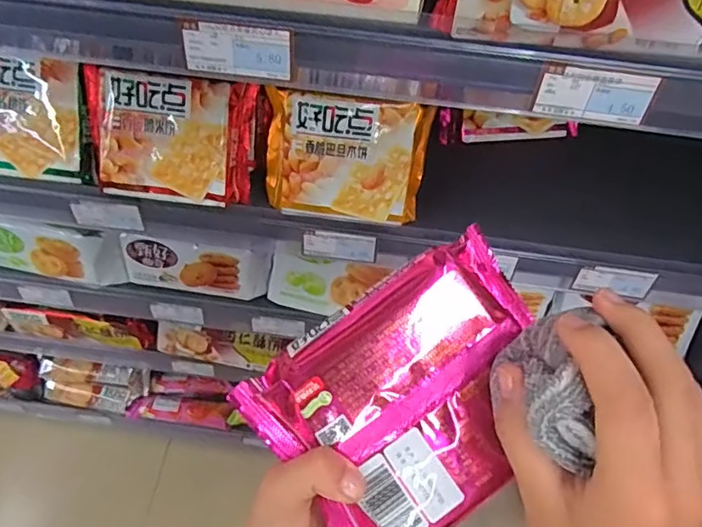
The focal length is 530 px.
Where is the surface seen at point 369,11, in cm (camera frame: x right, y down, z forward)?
(1.2, -16.5, 34.0)

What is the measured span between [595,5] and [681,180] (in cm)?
41.0

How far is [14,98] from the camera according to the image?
1.631 feet

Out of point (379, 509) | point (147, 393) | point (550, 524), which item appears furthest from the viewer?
point (147, 393)

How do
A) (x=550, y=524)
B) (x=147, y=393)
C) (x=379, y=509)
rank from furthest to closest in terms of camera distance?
1. (x=147, y=393)
2. (x=379, y=509)
3. (x=550, y=524)

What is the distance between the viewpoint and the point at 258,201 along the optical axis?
1.829 feet

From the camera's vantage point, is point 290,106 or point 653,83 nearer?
point 653,83

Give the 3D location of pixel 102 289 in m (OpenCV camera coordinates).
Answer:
(-0.341, 0.035, 0.727)

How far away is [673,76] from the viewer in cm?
34.2

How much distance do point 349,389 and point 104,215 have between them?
414 millimetres

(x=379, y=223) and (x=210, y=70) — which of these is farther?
(x=379, y=223)

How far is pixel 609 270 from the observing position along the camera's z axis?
1.750ft

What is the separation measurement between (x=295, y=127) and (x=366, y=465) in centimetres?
32.0

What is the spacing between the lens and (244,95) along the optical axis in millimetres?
492

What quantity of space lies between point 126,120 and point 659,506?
0.489 metres

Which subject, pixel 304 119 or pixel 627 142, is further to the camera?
pixel 627 142

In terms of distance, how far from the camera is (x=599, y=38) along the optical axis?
1.094ft

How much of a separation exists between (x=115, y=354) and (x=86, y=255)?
0.401m

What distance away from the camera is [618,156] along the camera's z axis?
685 millimetres

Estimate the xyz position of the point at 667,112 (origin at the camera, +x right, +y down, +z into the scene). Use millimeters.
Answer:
(215, -103, 355)

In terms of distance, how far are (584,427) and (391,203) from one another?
33.5cm

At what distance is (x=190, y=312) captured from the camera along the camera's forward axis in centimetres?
74.5

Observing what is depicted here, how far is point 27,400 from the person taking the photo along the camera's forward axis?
111.3 cm
